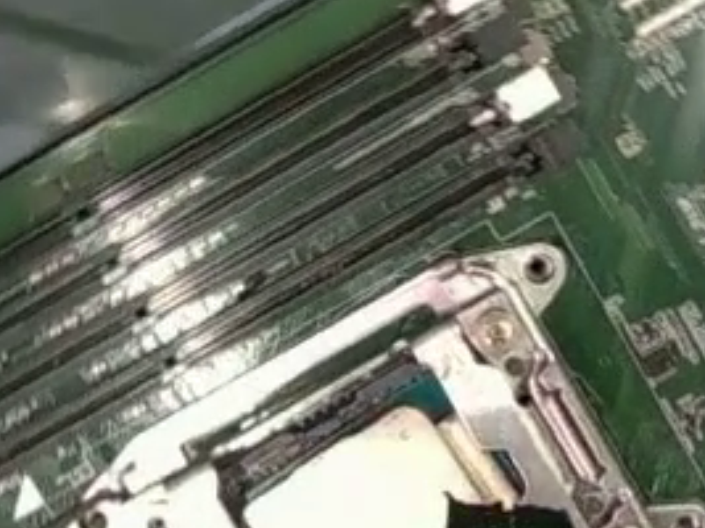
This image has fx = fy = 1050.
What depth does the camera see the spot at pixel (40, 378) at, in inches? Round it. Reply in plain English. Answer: That's 8 inches.
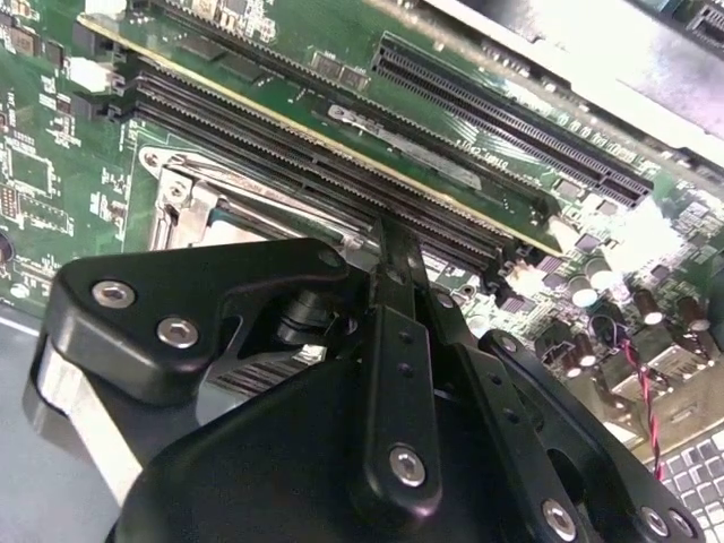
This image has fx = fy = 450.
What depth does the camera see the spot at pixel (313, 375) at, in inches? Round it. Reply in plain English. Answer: That's 3 inches.
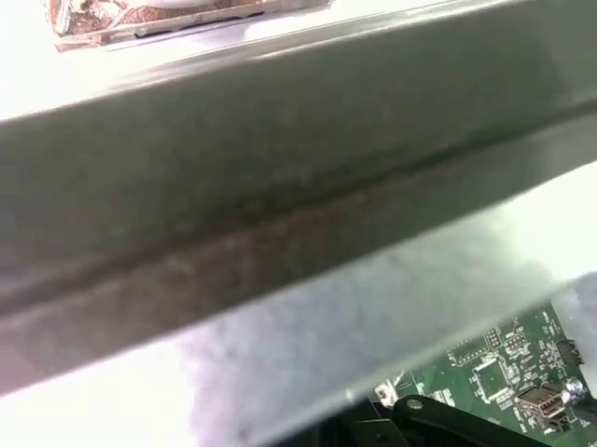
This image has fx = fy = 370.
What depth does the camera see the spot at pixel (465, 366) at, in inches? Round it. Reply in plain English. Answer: That's 7 inches.
